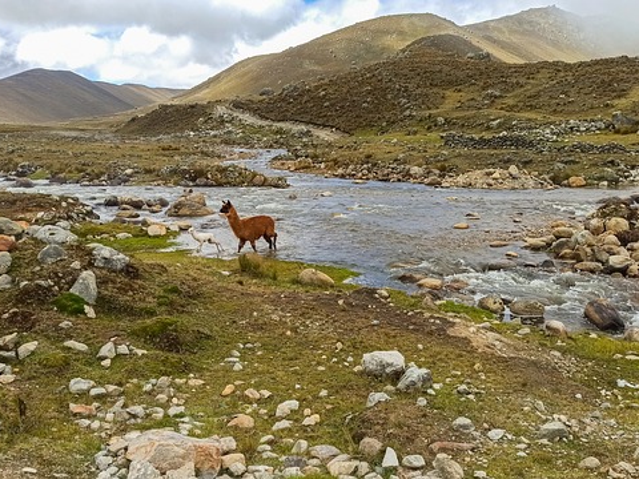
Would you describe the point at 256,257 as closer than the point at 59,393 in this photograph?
No

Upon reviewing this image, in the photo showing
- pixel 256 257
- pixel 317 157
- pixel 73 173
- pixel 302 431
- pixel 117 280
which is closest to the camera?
pixel 302 431

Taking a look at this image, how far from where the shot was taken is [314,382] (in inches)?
414

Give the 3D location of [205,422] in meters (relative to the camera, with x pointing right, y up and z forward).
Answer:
(-1.65, -2.66, 8.86)

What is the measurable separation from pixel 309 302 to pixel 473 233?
1369 centimetres

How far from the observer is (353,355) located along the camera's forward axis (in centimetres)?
1172

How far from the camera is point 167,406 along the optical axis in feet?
30.6

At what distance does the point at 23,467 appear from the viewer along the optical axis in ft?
24.0

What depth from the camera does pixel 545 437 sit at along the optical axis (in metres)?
8.60

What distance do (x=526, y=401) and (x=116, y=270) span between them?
374 inches

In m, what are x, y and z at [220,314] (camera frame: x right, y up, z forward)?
(-2.25, -1.71, 13.83)

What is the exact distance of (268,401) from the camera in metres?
9.71

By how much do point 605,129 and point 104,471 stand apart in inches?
2391

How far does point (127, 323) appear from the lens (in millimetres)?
12199

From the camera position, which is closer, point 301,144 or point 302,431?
point 302,431

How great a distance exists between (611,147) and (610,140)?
199 inches

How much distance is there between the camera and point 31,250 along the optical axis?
45.7ft

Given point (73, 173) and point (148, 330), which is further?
point (73, 173)

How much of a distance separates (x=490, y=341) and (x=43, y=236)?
11.7 m

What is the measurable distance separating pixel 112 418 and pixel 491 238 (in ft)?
65.8

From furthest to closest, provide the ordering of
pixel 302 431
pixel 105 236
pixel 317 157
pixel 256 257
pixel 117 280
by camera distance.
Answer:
pixel 317 157 > pixel 105 236 > pixel 256 257 > pixel 117 280 > pixel 302 431

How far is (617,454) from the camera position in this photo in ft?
26.7

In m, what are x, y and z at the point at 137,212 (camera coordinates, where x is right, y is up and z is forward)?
(-9.92, 1.49, 33.33)
